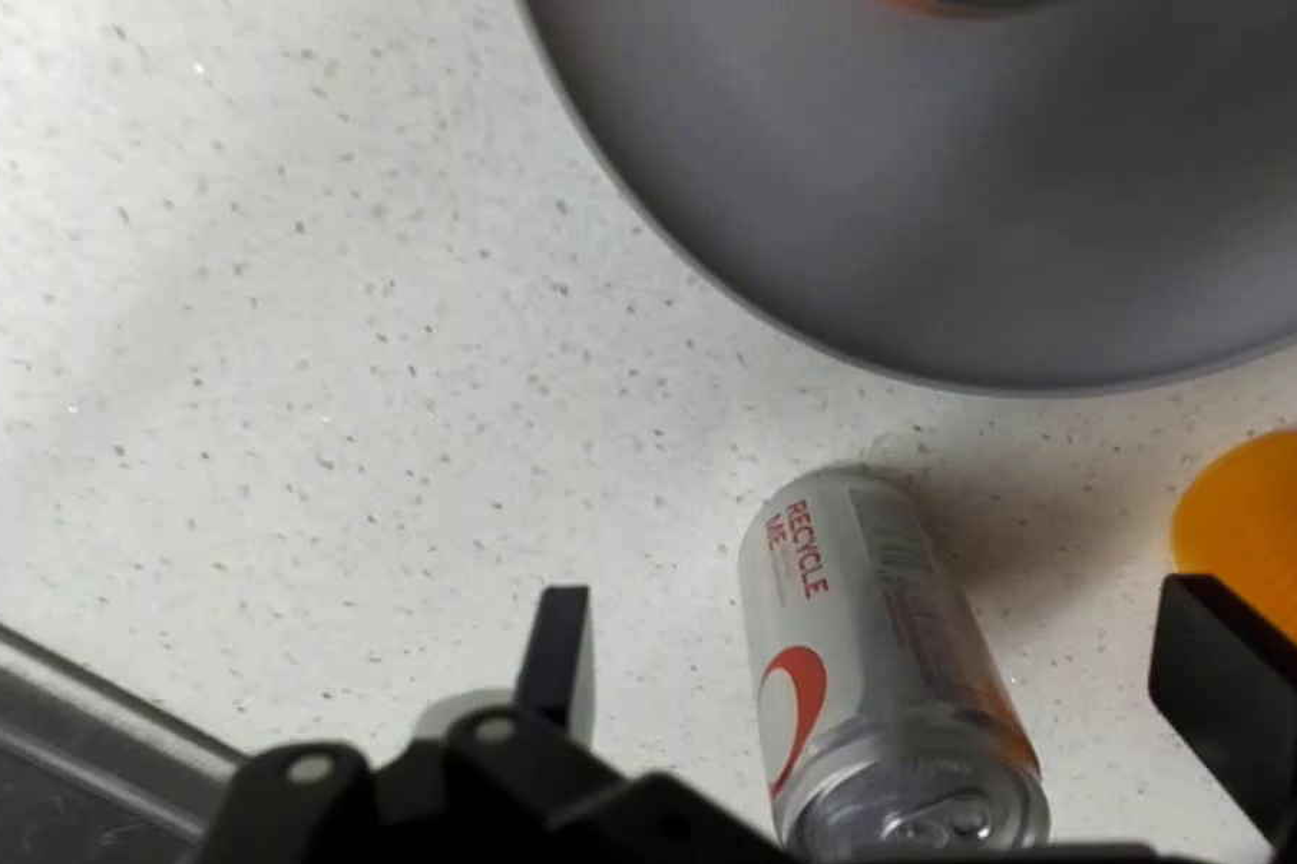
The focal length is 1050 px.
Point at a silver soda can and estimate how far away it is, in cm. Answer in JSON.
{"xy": [900, 761], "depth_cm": 20.3}
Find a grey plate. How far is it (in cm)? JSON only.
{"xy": [1078, 195], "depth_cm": 24.6}
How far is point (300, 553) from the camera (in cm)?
29.4
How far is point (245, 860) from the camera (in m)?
0.093
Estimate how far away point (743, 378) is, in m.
0.273
